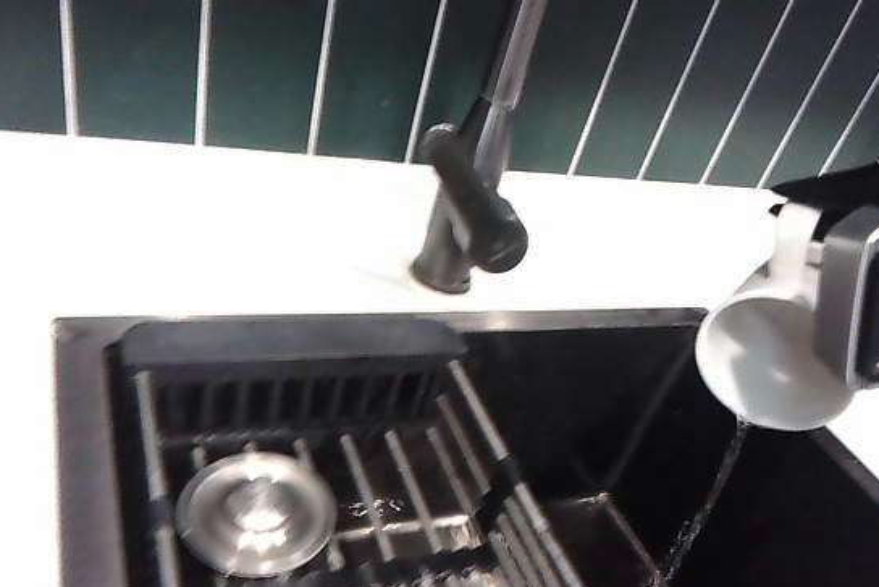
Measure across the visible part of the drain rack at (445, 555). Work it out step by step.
Physical size ≈ 20.1 cm
Edges: (156, 567), (565, 554)
Size in pixels = sqrt((565 - 156)^2 + (567 - 554)^2) = 409 px
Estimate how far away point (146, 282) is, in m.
0.464
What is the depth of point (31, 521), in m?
0.315
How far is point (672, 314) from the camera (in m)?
0.606
